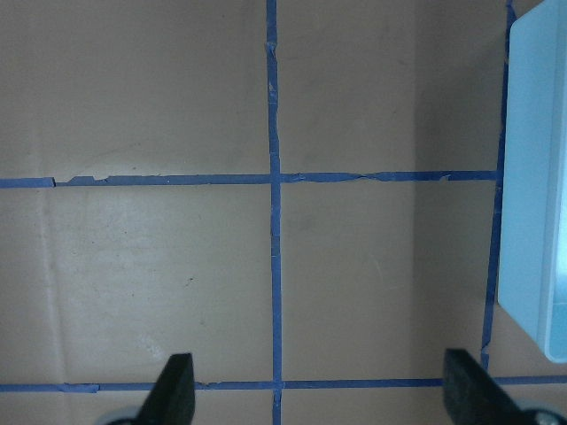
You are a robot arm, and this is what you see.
<question>Calculate the distance from the spot at pixel [140, 263] to the spot at pixel [438, 162]. Report lengths in cm.</question>
<answer>Approx. 33.7 cm.</answer>
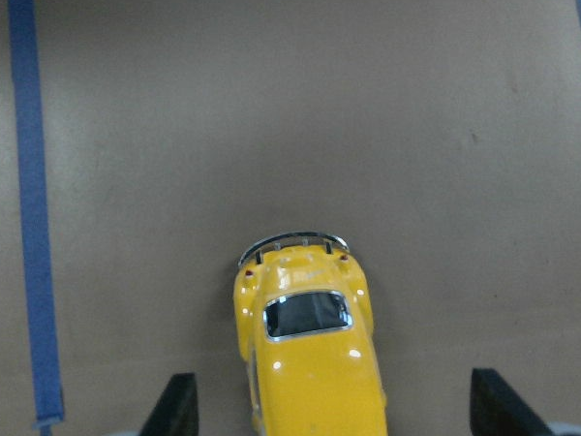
<question>Calculate the distance from the spot at pixel [369, 37] to the spot at pixel [93, 183]. Report lengths in cm.</question>
<answer>Approx. 12.9 cm.</answer>
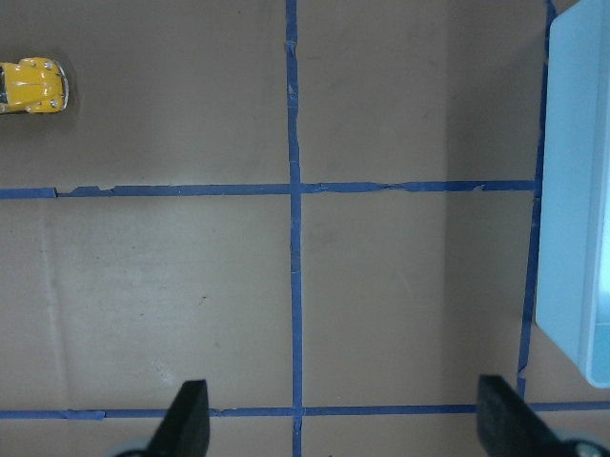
<question>Calculate the distance from the spot at pixel [357, 169] to the spot at pixel [98, 47]. Report lengths in cm.</question>
<answer>Approx. 26.6 cm.</answer>
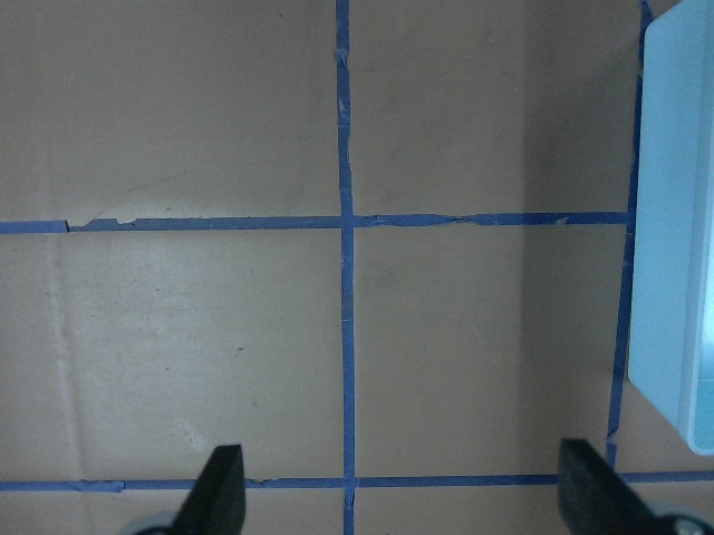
<question>Calculate the distance from the spot at pixel [558, 120] to the spot at pixel [2, 39]. Report lengths in cm.</question>
<answer>Approx. 44.5 cm.</answer>
